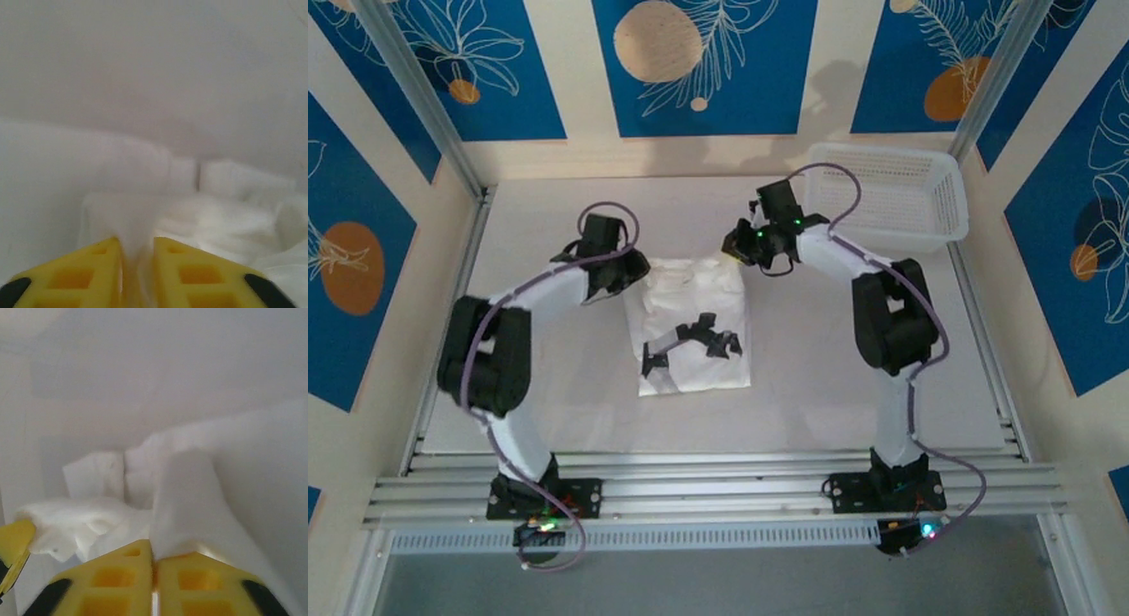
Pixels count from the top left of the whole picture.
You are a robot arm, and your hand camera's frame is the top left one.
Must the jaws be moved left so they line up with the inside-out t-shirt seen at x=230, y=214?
no
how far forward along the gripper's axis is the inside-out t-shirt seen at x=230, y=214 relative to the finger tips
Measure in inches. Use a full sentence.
Ignoring sideways offset, the inside-out t-shirt seen at x=230, y=214 is ahead of the fingertips along the gripper's pointing direction by 3.0 inches.
